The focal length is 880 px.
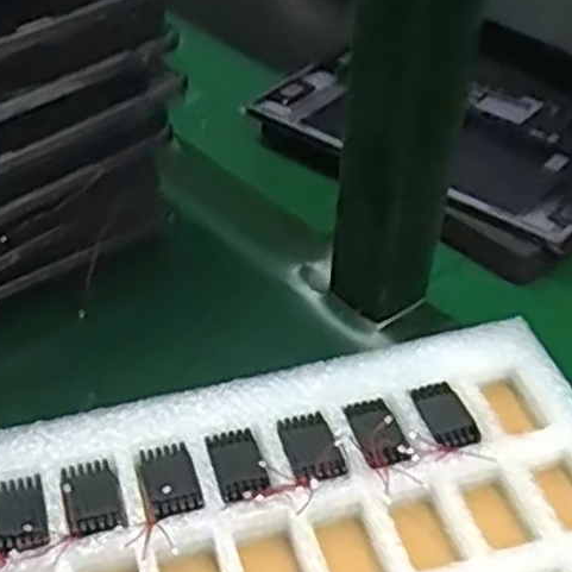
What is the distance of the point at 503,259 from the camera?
537mm

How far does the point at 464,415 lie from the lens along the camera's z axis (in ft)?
1.400

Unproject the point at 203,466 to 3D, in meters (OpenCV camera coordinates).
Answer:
(-0.038, 0.084, 0.401)

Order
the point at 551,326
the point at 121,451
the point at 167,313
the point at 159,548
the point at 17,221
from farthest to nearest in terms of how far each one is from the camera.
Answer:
the point at 167,313
the point at 551,326
the point at 17,221
the point at 121,451
the point at 159,548

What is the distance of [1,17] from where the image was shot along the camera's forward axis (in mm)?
399

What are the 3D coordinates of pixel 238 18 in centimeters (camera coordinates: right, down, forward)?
(-10.8, -58.5, 200.6)

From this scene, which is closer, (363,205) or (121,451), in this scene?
(121,451)

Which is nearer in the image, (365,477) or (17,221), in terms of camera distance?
(365,477)

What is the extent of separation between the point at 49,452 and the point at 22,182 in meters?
0.142

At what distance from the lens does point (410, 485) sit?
15.58 inches

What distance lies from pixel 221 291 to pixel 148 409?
0.615 ft

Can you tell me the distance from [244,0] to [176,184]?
1.538 m

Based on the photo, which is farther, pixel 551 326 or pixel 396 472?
pixel 551 326

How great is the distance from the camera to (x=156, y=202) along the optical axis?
53.4 cm

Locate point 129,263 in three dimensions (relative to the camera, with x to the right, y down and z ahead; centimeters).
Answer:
(-9.7, -1.4, 54.1)

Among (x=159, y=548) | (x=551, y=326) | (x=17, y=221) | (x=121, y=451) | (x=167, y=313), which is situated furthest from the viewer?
(x=167, y=313)

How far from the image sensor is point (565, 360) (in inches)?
19.60

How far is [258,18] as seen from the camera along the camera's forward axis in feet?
6.621

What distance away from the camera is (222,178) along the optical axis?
1.840 ft

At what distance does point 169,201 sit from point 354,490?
0.757 feet

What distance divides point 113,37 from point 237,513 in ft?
0.794

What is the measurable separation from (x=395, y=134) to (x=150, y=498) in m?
0.210

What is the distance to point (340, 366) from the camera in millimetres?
448
